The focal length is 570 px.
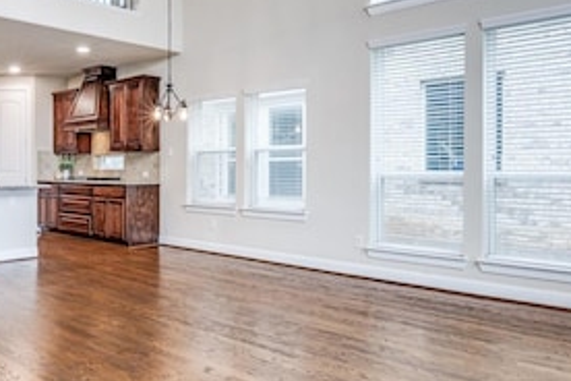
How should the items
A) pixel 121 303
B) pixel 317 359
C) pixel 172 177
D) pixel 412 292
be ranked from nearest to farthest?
pixel 317 359
pixel 121 303
pixel 412 292
pixel 172 177

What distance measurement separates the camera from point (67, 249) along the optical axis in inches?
281

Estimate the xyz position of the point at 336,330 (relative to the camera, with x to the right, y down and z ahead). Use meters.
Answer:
(0.30, 0.91, 3.91)

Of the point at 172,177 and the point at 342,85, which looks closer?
the point at 342,85

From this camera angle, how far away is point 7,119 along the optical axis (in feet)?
29.9

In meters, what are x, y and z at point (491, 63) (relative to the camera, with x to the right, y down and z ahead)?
(1.66, -1.07, 5.03)

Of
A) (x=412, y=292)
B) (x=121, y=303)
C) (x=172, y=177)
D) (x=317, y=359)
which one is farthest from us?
(x=172, y=177)

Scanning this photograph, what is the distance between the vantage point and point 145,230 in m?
7.79

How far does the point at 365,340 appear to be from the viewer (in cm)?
370

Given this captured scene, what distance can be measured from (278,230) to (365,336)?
2.83 m

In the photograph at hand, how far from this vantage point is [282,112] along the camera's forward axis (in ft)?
21.8

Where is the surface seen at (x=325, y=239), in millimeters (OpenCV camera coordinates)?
(366, 490, 6065)

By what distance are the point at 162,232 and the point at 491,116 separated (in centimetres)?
464

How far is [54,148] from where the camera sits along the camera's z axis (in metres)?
9.31

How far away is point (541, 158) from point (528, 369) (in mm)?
2067

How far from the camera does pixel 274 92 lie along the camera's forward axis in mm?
6517

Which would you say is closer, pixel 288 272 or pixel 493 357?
pixel 493 357

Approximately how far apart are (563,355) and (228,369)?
1971 millimetres

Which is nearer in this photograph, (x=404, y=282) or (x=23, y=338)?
(x=23, y=338)

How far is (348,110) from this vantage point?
19.1 ft

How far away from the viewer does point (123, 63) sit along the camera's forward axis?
26.6ft

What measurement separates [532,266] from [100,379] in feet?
11.6

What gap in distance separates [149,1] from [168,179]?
7.86 ft
